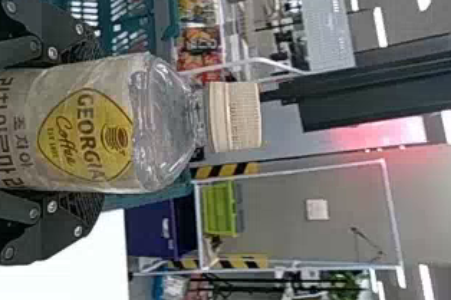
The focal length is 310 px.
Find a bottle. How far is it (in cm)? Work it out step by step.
Location: (92, 125)
Edges: (105, 59), (112, 191)
Size in the image = √((112 − 105)² + (191 − 59)²) = 132 px
Actual size ≈ 5.4 cm
Depth = focal length × actual size / size in the image = 310 × 5.4 / 132 = 12.7 cm
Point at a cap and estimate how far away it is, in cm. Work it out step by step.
Location: (233, 96)
Edges: (234, 83), (234, 150)
Size in the image = 150 − 83 = 67 px
Actual size ≈ 3.0 cm
Depth = focal length × actual size / size in the image = 310 × 3.0 / 67 = 13.9 cm
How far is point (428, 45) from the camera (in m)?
1.382
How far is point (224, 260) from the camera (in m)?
2.170
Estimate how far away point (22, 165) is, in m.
0.129
